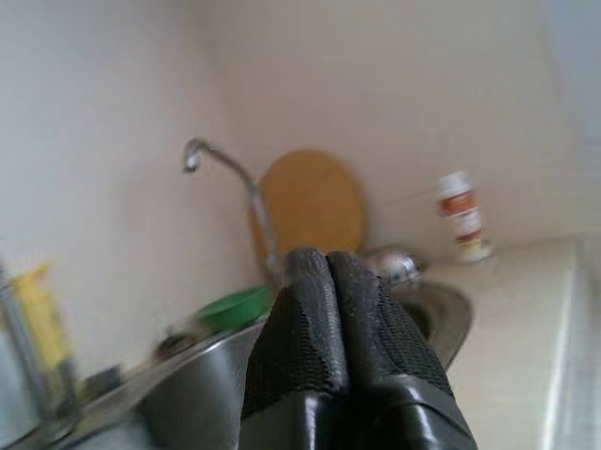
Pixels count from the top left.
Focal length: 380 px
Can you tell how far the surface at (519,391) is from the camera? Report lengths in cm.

roughly 23.7 centimeters

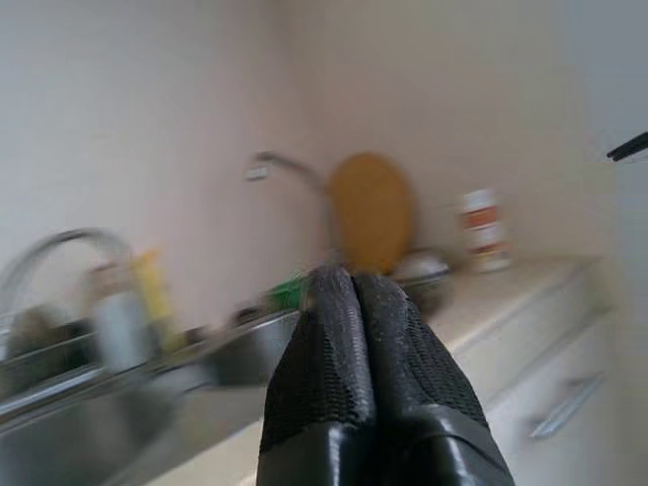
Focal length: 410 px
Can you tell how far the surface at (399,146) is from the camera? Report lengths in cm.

roughly 84.7 centimeters

